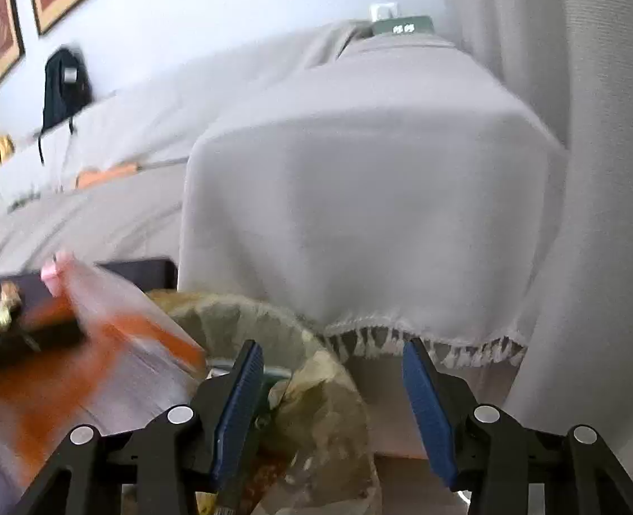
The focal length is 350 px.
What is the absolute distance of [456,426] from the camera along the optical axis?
72 millimetres

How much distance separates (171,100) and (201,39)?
303 mm

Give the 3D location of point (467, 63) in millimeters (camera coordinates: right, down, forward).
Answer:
(140, -183, 269)

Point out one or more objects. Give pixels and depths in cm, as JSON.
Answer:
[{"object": "trash bin", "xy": [309, 452], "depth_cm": 18.0}]

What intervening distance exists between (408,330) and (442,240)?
101mm

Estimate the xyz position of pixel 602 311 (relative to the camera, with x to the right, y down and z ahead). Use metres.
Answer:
(0.158, 0.030, 0.142)

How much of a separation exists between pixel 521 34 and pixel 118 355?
35.4 centimetres

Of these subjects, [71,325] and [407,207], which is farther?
[407,207]

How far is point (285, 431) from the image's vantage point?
7.90 inches

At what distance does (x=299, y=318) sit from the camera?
32.6 centimetres

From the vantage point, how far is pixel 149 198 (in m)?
0.711

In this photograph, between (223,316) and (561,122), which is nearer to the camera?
(561,122)

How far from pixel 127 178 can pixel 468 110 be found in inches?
38.99

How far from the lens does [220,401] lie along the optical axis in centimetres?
8.4

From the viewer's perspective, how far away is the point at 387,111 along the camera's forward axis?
0.210 meters

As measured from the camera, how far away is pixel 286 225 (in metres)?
0.279

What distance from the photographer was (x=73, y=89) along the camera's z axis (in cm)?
110.2

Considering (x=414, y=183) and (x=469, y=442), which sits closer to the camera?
(x=469, y=442)
